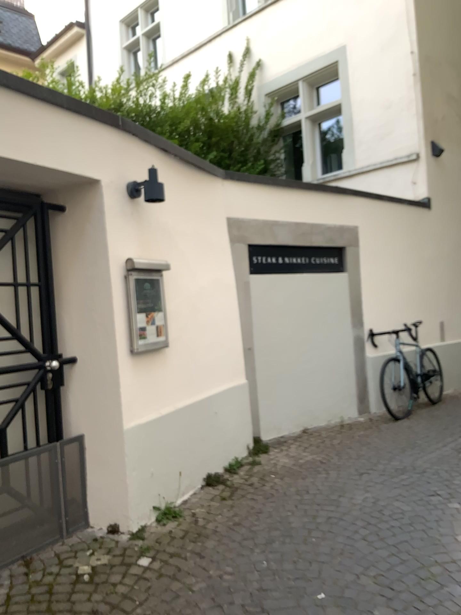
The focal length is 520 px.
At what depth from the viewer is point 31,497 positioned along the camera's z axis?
2.93 m

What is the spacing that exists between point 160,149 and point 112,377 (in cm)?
173

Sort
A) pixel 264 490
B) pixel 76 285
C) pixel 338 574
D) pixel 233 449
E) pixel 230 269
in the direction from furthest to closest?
pixel 230 269 > pixel 233 449 > pixel 264 490 > pixel 76 285 > pixel 338 574

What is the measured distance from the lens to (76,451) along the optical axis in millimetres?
3156

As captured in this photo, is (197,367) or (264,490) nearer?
(264,490)

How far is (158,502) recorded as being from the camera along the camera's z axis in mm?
3303

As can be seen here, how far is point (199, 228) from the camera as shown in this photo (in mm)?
4227

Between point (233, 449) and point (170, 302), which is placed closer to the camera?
point (170, 302)

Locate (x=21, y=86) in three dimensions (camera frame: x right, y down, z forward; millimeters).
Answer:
(-1072, -1119, 2643)

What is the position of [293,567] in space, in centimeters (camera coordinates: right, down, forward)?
(32, 135, 267)

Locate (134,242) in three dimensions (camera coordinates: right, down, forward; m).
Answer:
(-0.62, -0.40, 3.30)

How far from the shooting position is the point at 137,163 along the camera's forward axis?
341 centimetres

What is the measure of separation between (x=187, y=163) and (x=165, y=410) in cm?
195

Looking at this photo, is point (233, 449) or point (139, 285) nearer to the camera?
point (139, 285)

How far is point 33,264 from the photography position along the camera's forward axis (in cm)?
313

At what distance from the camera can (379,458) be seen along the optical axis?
4.18 meters

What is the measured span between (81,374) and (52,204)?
42.5 inches

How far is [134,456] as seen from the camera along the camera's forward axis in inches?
122

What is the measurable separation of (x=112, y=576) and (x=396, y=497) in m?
1.87

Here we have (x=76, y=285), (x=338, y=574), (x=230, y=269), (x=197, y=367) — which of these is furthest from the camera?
(x=230, y=269)

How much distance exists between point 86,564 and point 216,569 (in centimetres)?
68

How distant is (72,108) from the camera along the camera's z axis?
293 cm

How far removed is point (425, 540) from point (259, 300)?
265 centimetres
